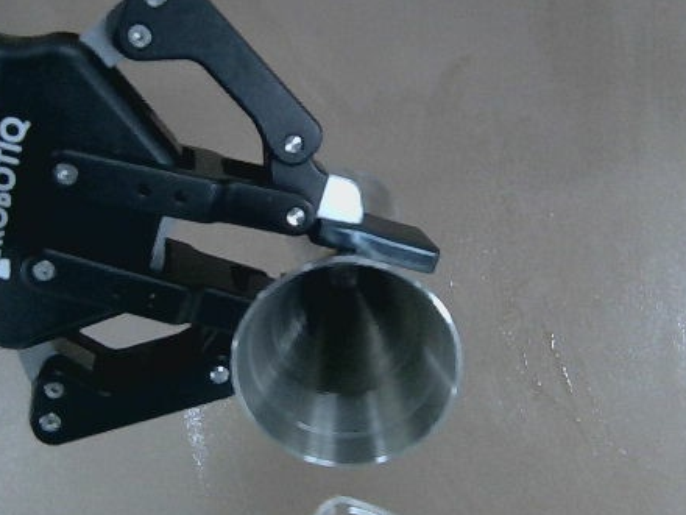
deeper object, the point at 61,376 vs the point at 471,262	the point at 471,262
the point at 158,406 ↔ the point at 371,17 distance	252mm
estimated depth of the point at 258,188	175mm
lens-to-point at 183,41 distance	159mm
distance the point at 471,262 to the point at 258,188	231mm
the point at 633,403 distance from lens	393mm
